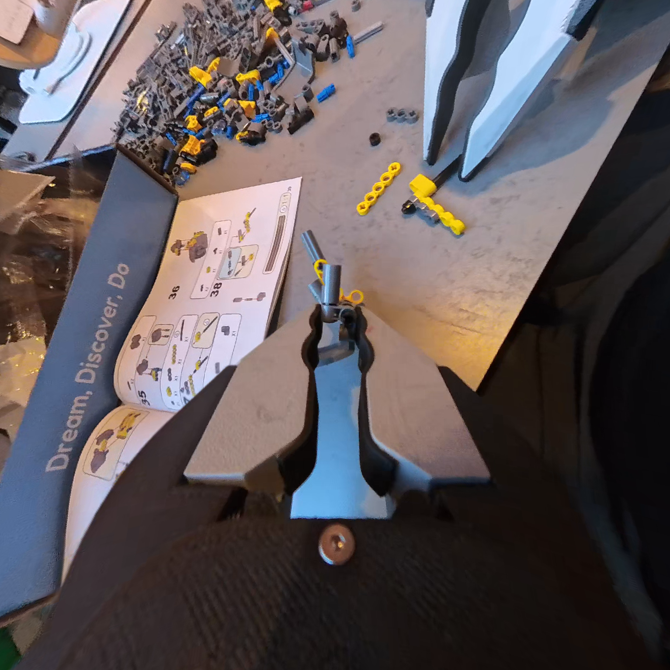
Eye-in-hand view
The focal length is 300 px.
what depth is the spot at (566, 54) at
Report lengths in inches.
roughly 4.9 in
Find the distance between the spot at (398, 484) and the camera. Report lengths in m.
roughly 0.069 m
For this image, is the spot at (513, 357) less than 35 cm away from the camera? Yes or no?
yes
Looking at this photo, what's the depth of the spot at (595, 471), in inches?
roughly 7.6 in
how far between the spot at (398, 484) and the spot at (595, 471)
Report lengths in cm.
roughly 20.8 cm
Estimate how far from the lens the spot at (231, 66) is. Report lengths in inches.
roughly 11.2 in
